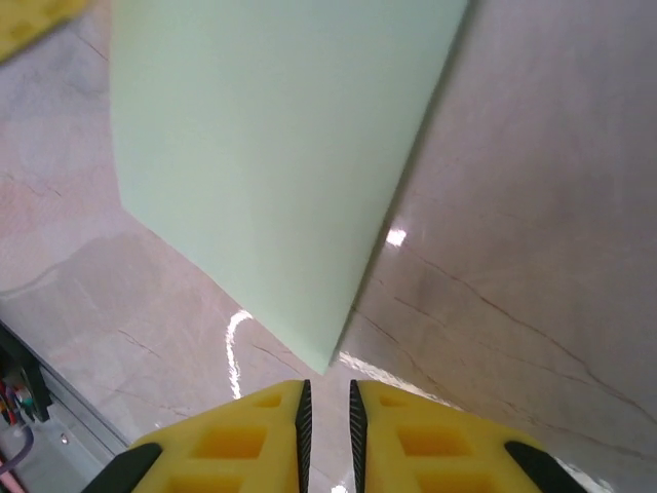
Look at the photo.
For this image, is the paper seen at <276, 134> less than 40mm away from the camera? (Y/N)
N
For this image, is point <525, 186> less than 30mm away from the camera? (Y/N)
N
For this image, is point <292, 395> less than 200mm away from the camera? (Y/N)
Y
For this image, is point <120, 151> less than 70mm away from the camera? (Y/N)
N
